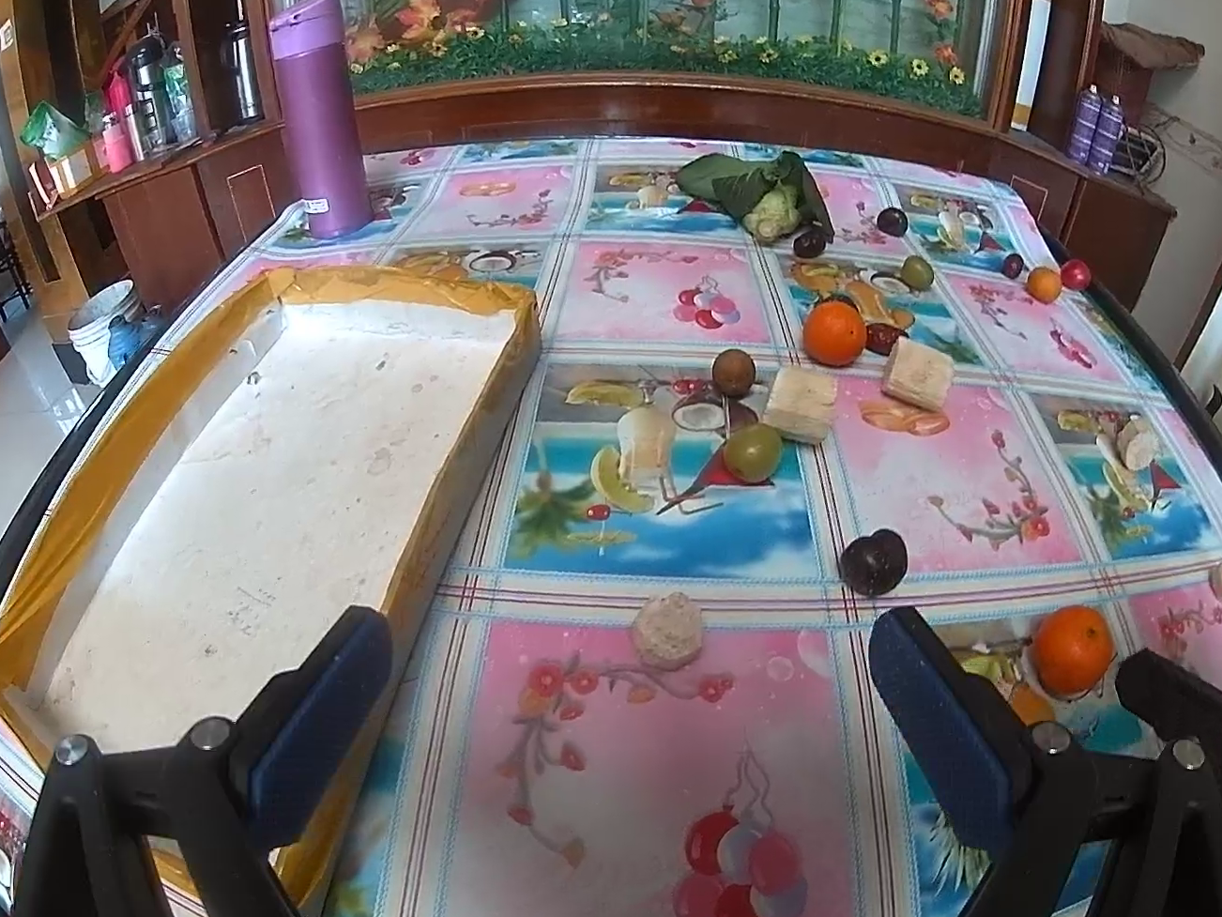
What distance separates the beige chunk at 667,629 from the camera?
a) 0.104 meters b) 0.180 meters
b) 0.180 meters
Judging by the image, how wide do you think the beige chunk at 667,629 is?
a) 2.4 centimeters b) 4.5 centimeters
a) 2.4 centimeters
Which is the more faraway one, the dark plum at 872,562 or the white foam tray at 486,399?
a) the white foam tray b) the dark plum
a) the white foam tray
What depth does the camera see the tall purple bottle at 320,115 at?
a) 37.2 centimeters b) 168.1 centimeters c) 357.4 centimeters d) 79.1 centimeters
a) 37.2 centimeters
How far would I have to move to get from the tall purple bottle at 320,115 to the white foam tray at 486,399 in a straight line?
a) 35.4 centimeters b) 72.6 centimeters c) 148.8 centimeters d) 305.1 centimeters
a) 35.4 centimeters
